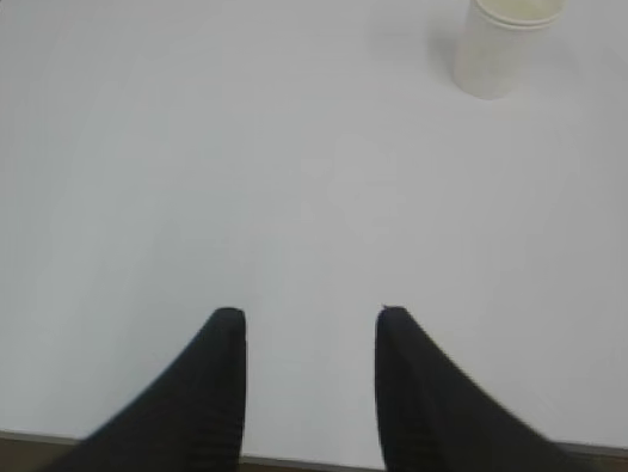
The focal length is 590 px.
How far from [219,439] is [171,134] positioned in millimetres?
380

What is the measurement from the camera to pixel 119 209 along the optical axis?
40.5 cm

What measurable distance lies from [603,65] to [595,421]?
12.98 inches

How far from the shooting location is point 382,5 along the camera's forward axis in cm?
55.5

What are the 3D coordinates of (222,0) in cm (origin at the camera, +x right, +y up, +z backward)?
(-8.6, 22.1, -53.9)

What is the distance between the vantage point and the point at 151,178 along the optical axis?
421 mm

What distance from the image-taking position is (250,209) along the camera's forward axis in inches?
16.28

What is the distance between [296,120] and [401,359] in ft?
1.264

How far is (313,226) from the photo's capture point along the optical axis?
41.0 centimetres

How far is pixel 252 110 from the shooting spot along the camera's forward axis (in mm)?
466

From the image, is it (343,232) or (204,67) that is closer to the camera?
(343,232)

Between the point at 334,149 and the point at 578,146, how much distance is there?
0.196 m

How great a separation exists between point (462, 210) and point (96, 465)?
1.263 ft

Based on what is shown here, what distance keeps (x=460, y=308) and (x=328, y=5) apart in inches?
12.68

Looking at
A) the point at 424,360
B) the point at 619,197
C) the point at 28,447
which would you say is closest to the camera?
the point at 424,360

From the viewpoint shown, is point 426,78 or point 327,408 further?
point 426,78

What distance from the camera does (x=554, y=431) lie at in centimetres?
34.8

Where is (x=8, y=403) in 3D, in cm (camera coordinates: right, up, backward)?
(-16.9, -9.2, -33.1)

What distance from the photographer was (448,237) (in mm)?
415

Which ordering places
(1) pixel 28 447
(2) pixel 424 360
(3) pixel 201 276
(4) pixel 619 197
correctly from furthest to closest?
1. (4) pixel 619 197
2. (3) pixel 201 276
3. (1) pixel 28 447
4. (2) pixel 424 360

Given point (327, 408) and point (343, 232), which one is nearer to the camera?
point (327, 408)

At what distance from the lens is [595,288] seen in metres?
0.402

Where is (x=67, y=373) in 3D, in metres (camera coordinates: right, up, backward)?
(-0.141, -0.078, -0.342)
